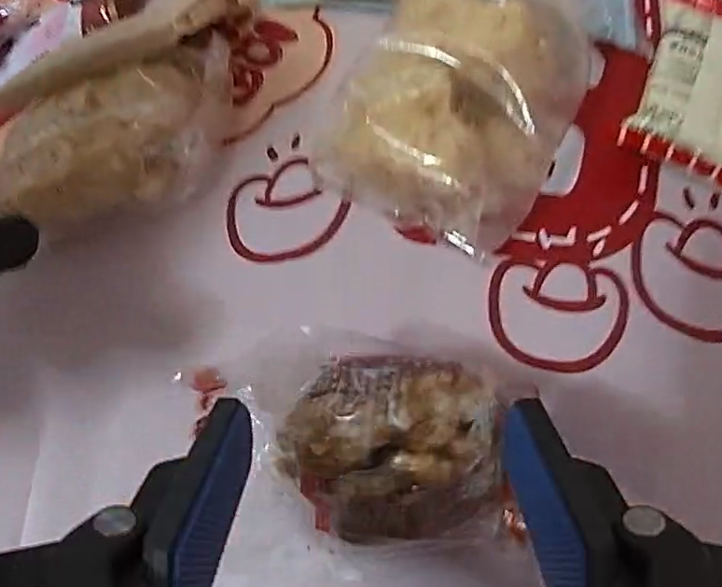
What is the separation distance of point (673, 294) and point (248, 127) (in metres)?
0.155

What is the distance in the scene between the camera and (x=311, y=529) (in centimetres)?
15.0

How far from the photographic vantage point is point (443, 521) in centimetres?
12.4

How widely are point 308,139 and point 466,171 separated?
2.84 inches

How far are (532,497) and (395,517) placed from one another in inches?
1.44

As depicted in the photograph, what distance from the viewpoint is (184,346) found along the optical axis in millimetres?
179

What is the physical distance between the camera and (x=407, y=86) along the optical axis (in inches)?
6.11

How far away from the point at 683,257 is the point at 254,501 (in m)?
0.142

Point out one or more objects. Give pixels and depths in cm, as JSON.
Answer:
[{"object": "brown nutty snack", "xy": [395, 449], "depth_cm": 12.2}]

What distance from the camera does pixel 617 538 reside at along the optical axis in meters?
0.075

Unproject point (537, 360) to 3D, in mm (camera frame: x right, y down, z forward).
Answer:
(47, 18, 148)

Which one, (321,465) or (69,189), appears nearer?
(321,465)

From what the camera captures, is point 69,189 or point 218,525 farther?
point 69,189

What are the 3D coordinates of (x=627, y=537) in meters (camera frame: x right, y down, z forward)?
(0.039, 0.037, 0.073)

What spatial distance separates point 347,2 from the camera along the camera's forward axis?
0.206 metres

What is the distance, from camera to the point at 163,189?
190 millimetres

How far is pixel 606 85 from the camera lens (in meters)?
0.168

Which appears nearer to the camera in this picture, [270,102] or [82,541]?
[82,541]
